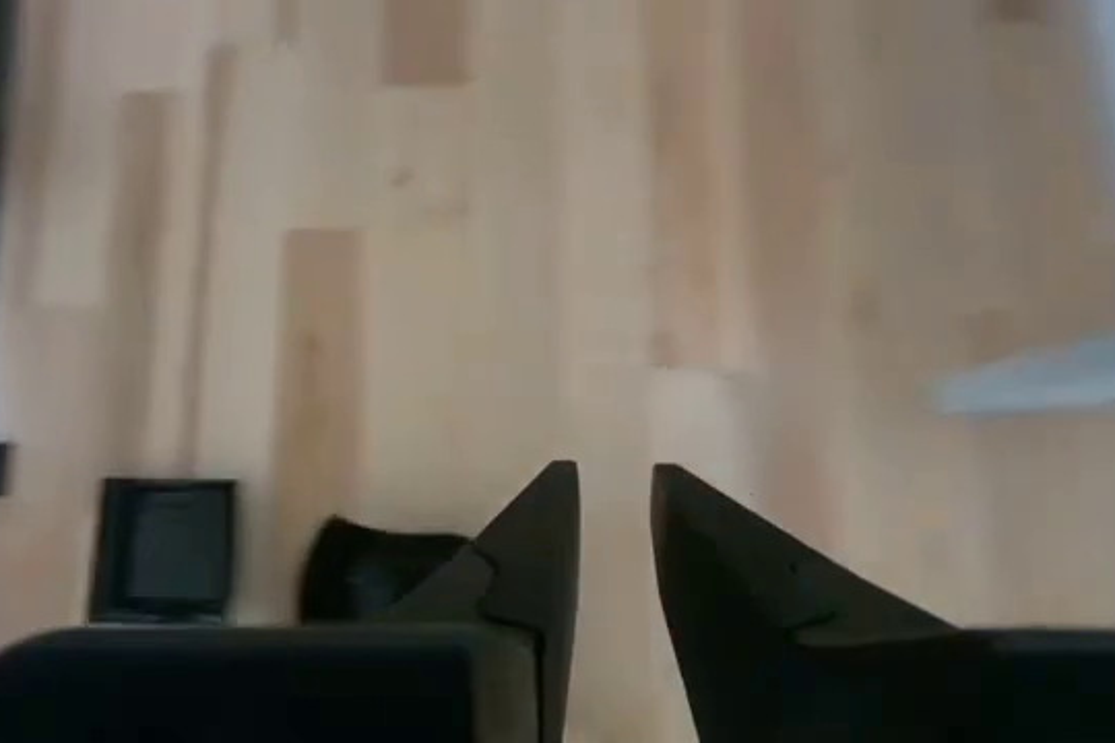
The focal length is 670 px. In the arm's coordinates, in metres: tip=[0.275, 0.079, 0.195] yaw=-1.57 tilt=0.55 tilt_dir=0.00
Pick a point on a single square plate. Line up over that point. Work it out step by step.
Single square plate: at (170, 547)
Going straight down, the gripper lands at: (577, 499)
Offset right in the picture ~ -0.182 m
Offset up in the picture ~ -0.022 m
Picture right, in the arm's axes = (cos(yaw), sin(yaw)) = (cos(-1.57), sin(-1.57)) = (0.001, -1.000)
Picture up, in the arm's axes = (-sin(yaw), cos(yaw)) = (1.000, 0.001)
Move = offset right * picture right + offset up * picture up = -0.182 * (0.001, -1.000) + (-0.022) * (1.000, 0.001) = (-0.022, 0.182) m
New position = tip + move = (0.275, 0.079) + (-0.022, 0.182) = (0.253, 0.261) m
Length of the move = sqrt((-0.022)**2 + 0.182**2) = 0.183 m
Lined up before the move (within 0.02 m)? 0.183 >= 0.02, so no
